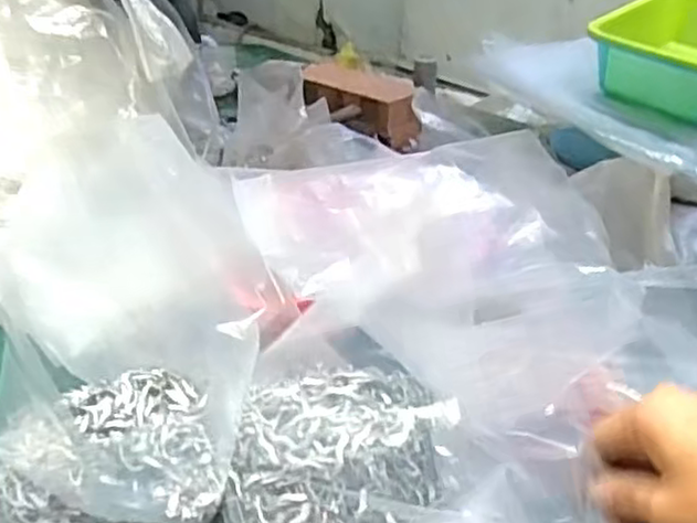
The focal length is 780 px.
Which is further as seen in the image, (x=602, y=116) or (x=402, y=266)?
(x=602, y=116)

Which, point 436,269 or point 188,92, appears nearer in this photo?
point 436,269

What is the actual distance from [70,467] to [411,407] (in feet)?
0.695

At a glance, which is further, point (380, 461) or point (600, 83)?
point (600, 83)

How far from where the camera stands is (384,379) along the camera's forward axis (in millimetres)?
502

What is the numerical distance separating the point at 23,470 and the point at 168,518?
0.318 ft

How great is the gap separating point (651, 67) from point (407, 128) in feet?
1.459

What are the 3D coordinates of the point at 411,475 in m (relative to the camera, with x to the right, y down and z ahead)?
(0.039, 0.132, 0.478)

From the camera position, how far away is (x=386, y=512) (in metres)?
0.474

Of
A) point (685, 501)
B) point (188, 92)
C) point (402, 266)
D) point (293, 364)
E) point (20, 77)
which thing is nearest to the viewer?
point (685, 501)

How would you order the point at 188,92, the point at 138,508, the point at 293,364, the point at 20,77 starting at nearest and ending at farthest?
the point at 138,508 < the point at 293,364 < the point at 20,77 < the point at 188,92

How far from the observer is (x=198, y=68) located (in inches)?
41.42

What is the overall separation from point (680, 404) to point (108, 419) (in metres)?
0.334

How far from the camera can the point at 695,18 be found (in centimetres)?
109.1

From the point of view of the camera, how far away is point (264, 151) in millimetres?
989

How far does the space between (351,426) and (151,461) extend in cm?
12.1

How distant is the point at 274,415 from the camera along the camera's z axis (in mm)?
486

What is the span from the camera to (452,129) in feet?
3.438

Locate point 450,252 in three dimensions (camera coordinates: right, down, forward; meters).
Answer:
(0.093, -0.008, 0.707)

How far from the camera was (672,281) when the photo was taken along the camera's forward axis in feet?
1.993

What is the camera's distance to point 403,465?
0.480 metres

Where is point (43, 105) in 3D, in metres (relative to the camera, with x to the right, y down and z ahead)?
(-0.326, -0.167, 0.845)

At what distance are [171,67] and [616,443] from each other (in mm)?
556
